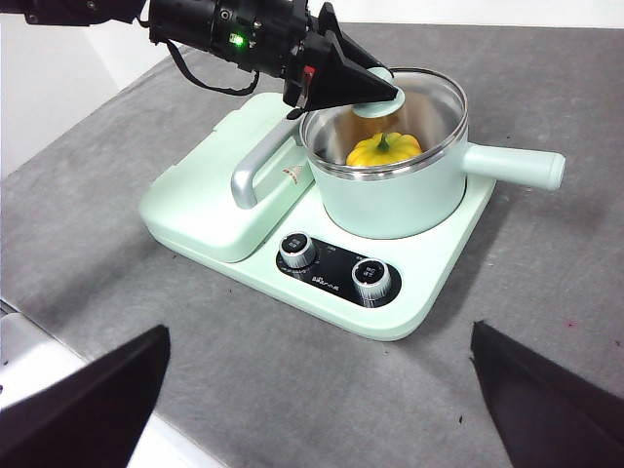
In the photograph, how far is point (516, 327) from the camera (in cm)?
40.6

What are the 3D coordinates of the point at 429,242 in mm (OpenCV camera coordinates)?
(106, 9, 424)

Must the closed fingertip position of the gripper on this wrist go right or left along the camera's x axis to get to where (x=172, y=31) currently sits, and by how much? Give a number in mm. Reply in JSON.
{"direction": "left", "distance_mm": 116}

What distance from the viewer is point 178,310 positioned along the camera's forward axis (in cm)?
51.1

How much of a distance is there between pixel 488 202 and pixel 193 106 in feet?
1.90

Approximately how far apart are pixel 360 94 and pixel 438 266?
6.69 inches

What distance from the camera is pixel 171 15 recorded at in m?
0.33

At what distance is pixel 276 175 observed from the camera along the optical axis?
48.1 centimetres

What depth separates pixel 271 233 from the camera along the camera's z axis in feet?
1.58

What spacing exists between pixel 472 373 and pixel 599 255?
0.18 meters

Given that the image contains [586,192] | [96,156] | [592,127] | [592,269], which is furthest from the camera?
[96,156]

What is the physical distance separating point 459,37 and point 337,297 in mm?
591

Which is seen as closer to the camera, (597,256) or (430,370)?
(430,370)

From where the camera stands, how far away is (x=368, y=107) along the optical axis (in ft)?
1.32

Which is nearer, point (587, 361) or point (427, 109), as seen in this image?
point (587, 361)

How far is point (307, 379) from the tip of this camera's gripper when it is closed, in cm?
31.4

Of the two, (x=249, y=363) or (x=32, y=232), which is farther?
(x=32, y=232)

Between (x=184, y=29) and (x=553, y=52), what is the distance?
0.58m

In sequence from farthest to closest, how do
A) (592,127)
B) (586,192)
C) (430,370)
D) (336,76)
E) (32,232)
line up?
(32,232), (592,127), (586,192), (430,370), (336,76)

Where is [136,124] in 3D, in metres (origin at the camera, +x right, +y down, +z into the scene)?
(-0.349, -0.206, 0.838)

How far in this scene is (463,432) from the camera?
356mm

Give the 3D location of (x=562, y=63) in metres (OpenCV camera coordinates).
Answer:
(0.357, -0.249, 0.650)

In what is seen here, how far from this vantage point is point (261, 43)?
34.4cm

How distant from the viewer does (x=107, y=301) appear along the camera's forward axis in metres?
0.55

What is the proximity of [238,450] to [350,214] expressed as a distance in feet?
0.78

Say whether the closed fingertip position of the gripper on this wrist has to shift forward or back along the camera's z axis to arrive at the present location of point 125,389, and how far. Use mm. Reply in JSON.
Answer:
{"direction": "back", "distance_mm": 24}

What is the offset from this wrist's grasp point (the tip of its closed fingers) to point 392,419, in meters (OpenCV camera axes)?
(0.061, 0.130, 0.252)
